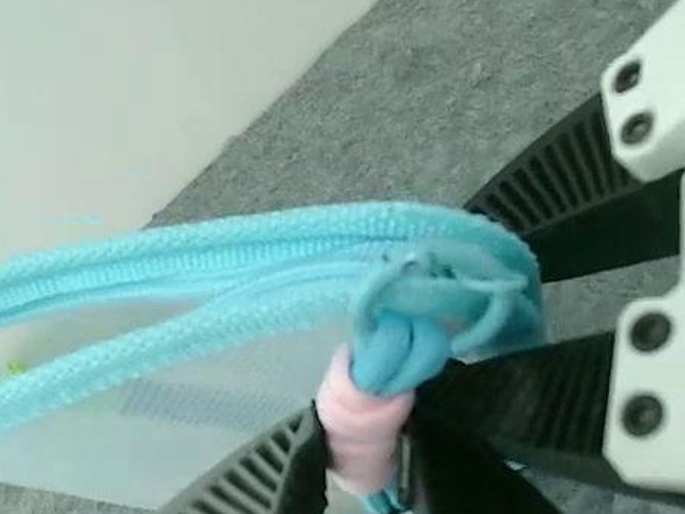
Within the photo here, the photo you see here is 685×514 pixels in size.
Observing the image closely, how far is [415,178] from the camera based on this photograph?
39.7cm

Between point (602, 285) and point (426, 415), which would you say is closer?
point (426, 415)

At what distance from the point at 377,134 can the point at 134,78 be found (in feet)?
0.520

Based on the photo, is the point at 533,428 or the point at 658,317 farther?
the point at 533,428

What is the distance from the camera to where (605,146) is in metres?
0.110

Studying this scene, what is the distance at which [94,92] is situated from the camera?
444 mm

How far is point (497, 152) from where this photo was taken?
1.246 feet

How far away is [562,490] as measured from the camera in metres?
0.260

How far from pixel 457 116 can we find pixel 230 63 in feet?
0.566

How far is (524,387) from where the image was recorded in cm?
10.9

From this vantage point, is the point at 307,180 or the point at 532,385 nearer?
the point at 532,385

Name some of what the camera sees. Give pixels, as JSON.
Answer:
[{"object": "knotted blue cord", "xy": [398, 330]}]

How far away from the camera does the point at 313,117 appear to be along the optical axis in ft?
1.555

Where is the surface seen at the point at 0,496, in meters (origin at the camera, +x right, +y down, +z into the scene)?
(-0.195, 0.137, 0.402)

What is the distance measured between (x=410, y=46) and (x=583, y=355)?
402 mm

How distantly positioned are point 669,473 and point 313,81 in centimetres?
45.3

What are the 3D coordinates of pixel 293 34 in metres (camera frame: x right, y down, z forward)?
(-0.034, -0.160, 0.510)

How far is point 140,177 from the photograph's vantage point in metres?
0.485
